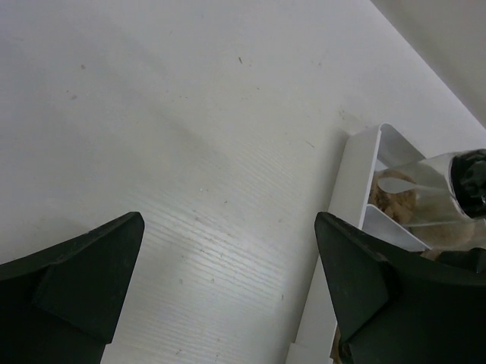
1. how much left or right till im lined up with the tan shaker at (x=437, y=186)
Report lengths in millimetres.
right: 179 mm
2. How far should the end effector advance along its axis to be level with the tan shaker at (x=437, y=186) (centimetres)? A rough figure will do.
approximately 8 cm
